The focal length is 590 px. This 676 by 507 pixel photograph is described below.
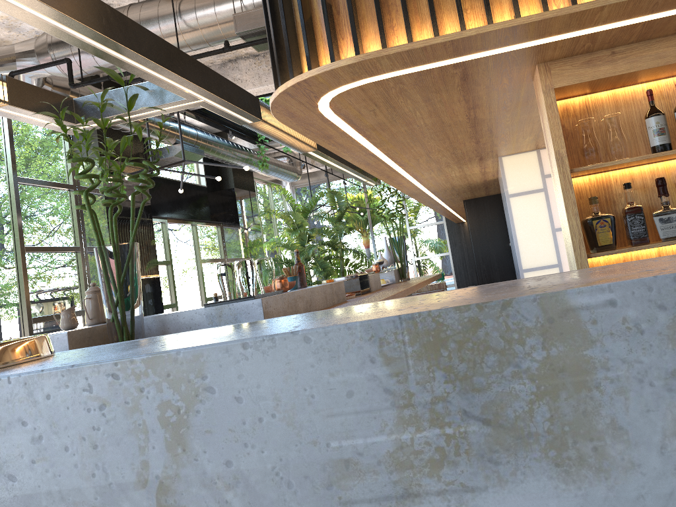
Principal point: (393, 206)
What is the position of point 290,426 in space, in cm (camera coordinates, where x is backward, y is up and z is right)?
(-64, -24, -11)

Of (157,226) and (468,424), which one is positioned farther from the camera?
(157,226)

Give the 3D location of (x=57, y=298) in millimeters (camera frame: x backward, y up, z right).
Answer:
(-7096, -1107, -4076)

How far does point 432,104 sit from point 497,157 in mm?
2233

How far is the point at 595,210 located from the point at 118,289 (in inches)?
87.8

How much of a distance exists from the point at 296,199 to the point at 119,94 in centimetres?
1263

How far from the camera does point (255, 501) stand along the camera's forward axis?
64cm

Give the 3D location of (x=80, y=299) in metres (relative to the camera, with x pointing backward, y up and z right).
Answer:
(-7.48, -1.18, -4.00)

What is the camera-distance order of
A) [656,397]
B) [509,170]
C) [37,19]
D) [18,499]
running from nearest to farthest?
1. [656,397]
2. [18,499]
3. [37,19]
4. [509,170]

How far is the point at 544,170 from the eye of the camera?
502 centimetres

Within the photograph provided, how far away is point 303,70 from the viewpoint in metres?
2.44

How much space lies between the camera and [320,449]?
2.07 ft

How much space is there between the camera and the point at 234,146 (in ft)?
33.7

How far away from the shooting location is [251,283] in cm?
296

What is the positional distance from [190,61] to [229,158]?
7.44m

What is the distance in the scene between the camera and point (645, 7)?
84.3 inches

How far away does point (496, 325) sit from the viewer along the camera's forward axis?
2.00ft

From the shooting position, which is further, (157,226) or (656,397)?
(157,226)

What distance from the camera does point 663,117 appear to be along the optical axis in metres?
2.57

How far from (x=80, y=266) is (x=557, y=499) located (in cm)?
814

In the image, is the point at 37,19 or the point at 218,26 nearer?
the point at 37,19

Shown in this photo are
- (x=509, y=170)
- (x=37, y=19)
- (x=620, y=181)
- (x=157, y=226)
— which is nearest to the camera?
(x=37, y=19)

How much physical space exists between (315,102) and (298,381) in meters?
2.11
